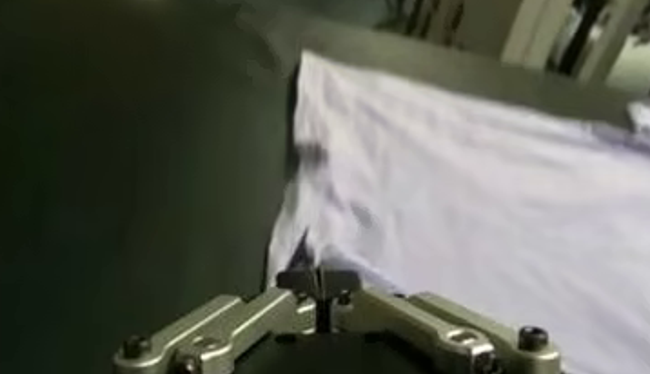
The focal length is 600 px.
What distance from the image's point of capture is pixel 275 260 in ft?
1.093

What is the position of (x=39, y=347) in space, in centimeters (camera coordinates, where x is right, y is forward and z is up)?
(-12.4, 25.8, -6.9)

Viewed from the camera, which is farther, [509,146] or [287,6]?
[287,6]

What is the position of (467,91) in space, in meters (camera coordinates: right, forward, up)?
(0.137, 0.577, 0.093)

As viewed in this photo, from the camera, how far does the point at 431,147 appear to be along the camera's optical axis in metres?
0.466

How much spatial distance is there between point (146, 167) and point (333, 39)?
0.293 meters

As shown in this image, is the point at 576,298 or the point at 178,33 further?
the point at 178,33

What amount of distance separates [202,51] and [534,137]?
30.1cm

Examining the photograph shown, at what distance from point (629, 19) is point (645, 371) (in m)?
1.448

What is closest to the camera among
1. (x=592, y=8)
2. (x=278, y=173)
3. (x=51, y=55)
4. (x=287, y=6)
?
(x=278, y=173)

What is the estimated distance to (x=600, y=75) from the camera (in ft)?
5.386

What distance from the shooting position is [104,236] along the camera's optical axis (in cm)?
31.7

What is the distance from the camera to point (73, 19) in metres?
0.501

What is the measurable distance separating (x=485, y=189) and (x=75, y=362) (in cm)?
29.8

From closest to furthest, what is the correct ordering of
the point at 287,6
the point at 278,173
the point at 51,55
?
the point at 278,173, the point at 51,55, the point at 287,6

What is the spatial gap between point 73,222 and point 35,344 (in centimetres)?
7.8

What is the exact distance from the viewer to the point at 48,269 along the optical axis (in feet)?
0.953

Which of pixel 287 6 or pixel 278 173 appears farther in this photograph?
pixel 287 6

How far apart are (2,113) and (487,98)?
420 mm

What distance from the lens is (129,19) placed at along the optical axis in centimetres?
52.7

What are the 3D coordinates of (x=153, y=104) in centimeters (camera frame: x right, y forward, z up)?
(-12.6, 42.8, 6.1)

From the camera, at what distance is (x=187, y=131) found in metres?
0.412

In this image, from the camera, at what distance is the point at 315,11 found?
2.878m
